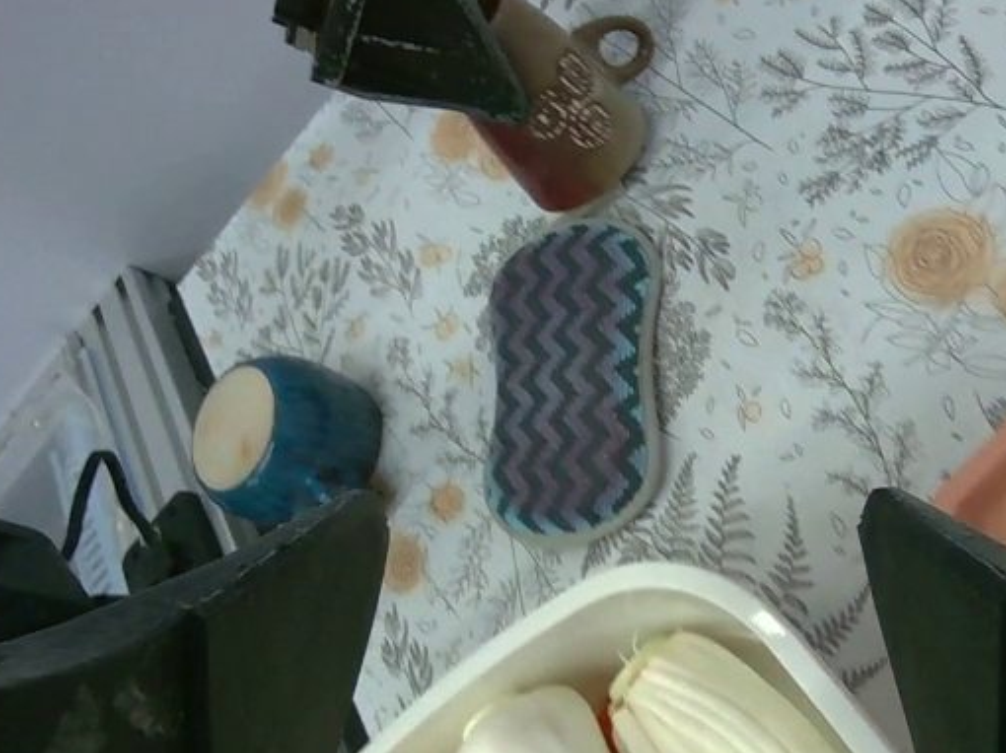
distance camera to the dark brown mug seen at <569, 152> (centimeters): 37.9
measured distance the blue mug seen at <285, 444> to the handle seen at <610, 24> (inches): 10.5
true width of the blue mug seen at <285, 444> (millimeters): 91
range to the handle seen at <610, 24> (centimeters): 43.8
